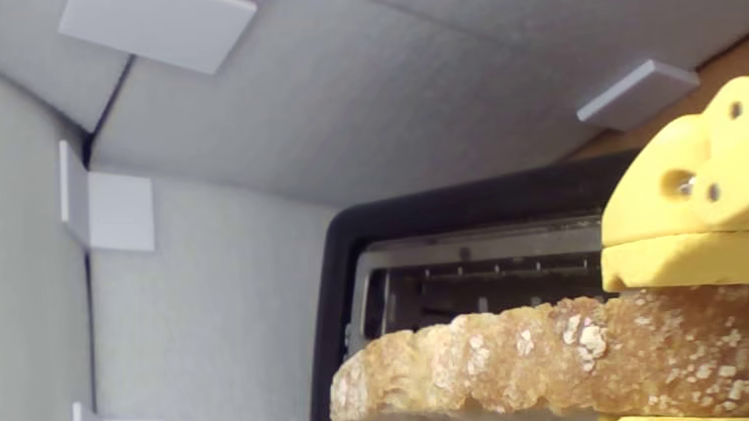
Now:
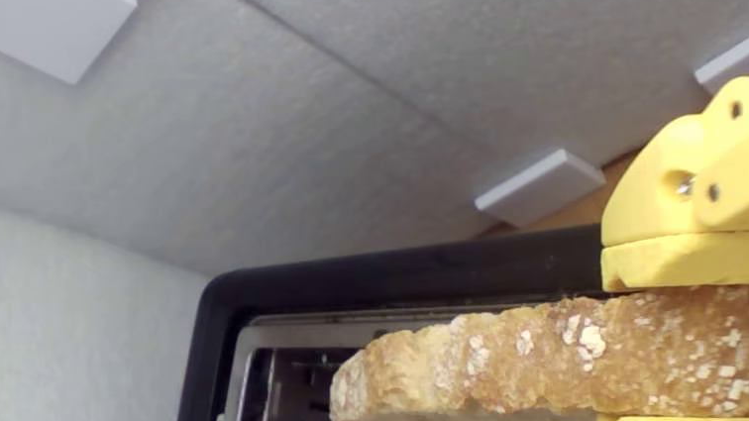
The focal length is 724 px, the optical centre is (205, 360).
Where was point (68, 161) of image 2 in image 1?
[213, 131]
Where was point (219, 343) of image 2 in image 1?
[343, 267]
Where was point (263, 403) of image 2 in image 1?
[381, 312]
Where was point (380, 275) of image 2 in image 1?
[468, 202]
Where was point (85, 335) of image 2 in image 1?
[237, 269]
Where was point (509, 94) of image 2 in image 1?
[589, 22]
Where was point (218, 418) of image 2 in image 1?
[346, 327]
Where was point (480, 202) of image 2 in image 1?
[580, 114]
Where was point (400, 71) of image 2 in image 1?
[485, 19]
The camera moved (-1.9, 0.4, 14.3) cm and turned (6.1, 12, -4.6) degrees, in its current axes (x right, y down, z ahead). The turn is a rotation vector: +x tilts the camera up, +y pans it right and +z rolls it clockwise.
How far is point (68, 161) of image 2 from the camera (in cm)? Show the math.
Same point in image 1: (213, 131)
Lens distortion: small
Without the rotation = (213, 131) rotated by (-6.1, -12, 4.6) degrees = (77, 206)
Shift in y = 206 − 161 = 45 px
Pixels from centre = 206 − 360 = -154 px
Depth = (focal length × move down − pixels from centre × move ahead) ÷ shift = (724 × 0.4 − (-154) × 14.3) ÷ 45 = (289.6 − (-2202.2)) ÷ 45 = 2491.8 ÷ 45 = 55.4 cm
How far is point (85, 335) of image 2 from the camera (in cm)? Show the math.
Same point in image 1: (237, 269)
Lens distortion: small
Without the rotation = (237, 269) rotated by (-6.1, -12, 4.6) degrees = (89, 343)
Shift in y = 343 − 335 = 8 px, too small to triangulate
Depth by eye ≈ 60.9 cm
